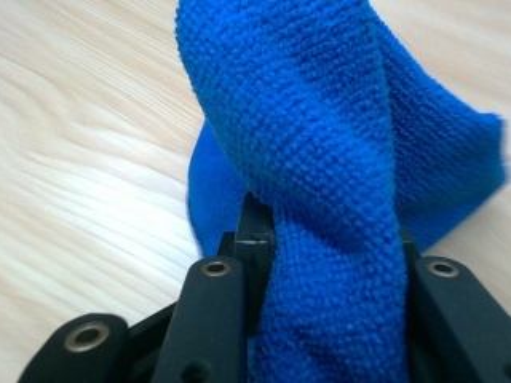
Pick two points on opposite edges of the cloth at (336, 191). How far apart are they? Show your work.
Real size ≈ 12.2 cm
Edges: (189, 191), (494, 191)
Size in pixels = 494 − 189 = 305 px
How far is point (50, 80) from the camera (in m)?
0.198
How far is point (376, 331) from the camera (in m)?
0.069
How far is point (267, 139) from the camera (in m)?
0.073
